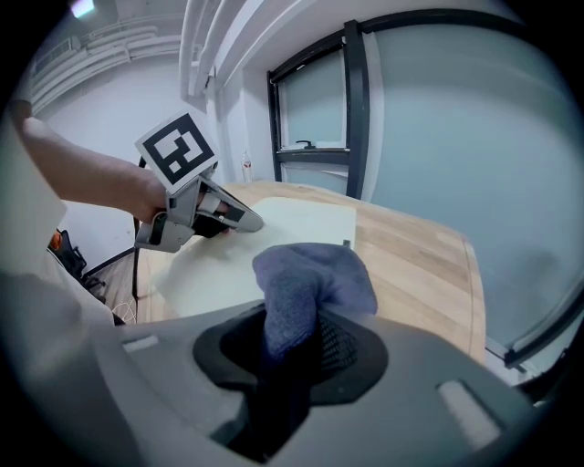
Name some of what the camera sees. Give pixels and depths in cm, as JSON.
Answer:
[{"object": "bunched blue-grey cloth", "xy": [314, 273], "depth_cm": 10.6}, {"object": "board", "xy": [228, 265], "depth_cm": 15.4}]

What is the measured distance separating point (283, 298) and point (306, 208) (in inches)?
8.30

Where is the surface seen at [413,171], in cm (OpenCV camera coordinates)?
(65.1, -32.4, 56.3)

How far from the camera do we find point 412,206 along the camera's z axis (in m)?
0.634

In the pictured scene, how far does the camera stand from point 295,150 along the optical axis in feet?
3.780

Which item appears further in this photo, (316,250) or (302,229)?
(302,229)

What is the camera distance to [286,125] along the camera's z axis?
1.162 m

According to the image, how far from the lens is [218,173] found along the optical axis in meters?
1.658

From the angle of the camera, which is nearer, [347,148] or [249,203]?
[249,203]

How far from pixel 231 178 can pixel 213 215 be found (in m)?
1.983

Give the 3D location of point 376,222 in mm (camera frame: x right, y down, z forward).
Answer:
(238, -28, 357)

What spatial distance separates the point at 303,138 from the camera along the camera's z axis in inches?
42.70

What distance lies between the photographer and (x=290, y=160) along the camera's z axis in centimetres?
124.9

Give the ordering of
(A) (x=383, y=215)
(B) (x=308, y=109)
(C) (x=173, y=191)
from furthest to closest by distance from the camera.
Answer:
(B) (x=308, y=109) > (A) (x=383, y=215) > (C) (x=173, y=191)

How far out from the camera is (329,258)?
0.127m

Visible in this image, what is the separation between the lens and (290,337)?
64mm

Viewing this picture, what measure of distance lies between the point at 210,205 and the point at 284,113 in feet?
4.871

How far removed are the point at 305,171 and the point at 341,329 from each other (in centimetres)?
129.7
